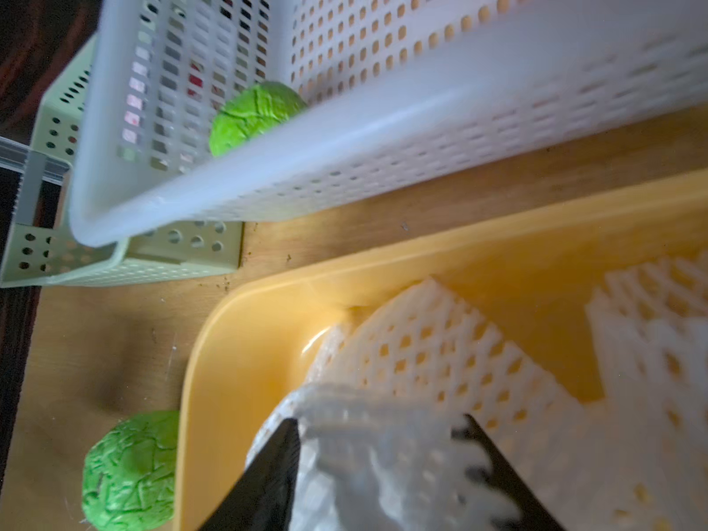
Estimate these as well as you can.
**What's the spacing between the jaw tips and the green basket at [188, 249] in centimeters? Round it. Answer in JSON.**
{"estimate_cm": 18}

